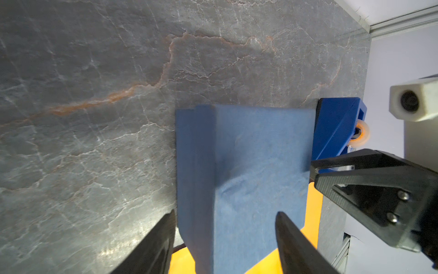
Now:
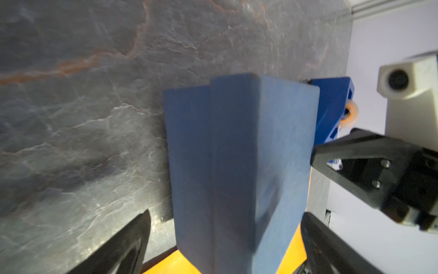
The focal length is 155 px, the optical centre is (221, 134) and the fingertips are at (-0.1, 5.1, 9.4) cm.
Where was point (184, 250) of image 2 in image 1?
[190, 247]
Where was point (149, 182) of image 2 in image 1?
[164, 185]
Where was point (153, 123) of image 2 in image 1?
[170, 137]
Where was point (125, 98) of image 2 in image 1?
[151, 118]
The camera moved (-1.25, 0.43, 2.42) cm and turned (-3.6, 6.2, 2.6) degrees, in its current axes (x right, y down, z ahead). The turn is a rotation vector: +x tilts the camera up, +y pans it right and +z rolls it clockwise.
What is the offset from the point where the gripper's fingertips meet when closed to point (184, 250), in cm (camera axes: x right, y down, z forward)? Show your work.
Same point in image 1: (190, 247)
Lens distortion: small
Without the rotation = (190, 247) rotated by (3.6, -6.2, -2.6) degrees = (179, 237)
Parallax in y = 237 − 250 = -13 px
Pixels from centre = 237 − 134 = 103 px
Depth = (focal length × move down − pixels from centre × move ahead) / parallax = (155 × 0.43 − 103 × 2.42) / (-13) = (66.65 − 249.26) / (-13) = -182.61 / (-13) = 14.0 cm
Right of the camera ≈ -3.4 cm
Down from the camera ≈ 9.8 cm
Offset = (right, down, depth) − fingertips = (-3.4, 9.8, 14.0) − (-0.1, 5.1, 9.4) = (-3.3, 4.7, 4.6) cm
Between the fingers? no
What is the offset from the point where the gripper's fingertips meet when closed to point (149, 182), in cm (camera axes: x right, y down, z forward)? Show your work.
Same point in image 1: (164, 185)
Lens distortion: small
Without the rotation = (164, 185) rotated by (3.6, -6.2, -2.6) degrees = (148, 179)
Parallax in y = 179 − 182 = -3 px, too small to triangulate
Depth by eye ≈ 12.9 cm
Right of the camera ≈ -6.0 cm
Down from the camera ≈ 3.7 cm
Offset = (right, down, depth) − fingertips = (-6.0, 3.7, 12.9) − (-0.1, 5.1, 9.4) = (-5.9, -1.4, 3.5) cm
Between the fingers? no
